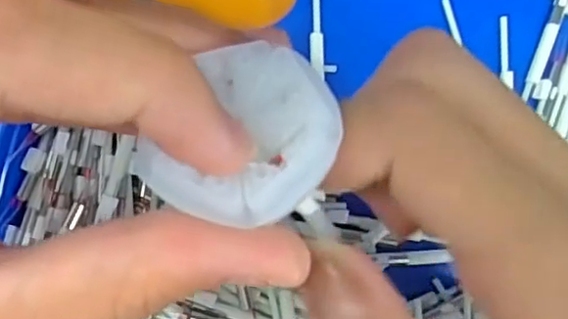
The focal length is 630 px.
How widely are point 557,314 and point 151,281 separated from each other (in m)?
0.073

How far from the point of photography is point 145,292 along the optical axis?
107 mm

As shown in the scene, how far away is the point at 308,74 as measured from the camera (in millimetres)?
119

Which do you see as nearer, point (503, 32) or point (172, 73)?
point (172, 73)

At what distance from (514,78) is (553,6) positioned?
1.30 inches

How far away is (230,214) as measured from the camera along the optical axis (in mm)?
111

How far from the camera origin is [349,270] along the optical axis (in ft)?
0.395

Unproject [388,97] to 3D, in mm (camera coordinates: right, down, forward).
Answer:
(20, -12, 124)

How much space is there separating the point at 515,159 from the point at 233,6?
6.7 cm

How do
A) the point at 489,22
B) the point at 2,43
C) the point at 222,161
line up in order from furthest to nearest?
the point at 489,22
the point at 222,161
the point at 2,43

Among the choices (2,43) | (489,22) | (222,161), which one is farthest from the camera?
(489,22)

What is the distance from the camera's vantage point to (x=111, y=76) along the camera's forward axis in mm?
88

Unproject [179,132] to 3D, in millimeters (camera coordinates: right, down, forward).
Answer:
(-16, -4, 96)

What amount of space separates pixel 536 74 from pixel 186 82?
19.7cm

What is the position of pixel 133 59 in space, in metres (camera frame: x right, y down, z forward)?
(-0.022, -0.015, 0.089)

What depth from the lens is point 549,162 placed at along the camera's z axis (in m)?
0.134

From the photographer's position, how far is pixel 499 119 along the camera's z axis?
13.5 cm

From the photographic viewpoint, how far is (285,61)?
0.119 m

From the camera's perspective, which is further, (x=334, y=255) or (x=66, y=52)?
(x=334, y=255)

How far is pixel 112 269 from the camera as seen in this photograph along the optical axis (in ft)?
0.345

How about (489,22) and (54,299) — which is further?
(489,22)

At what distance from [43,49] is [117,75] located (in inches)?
0.42
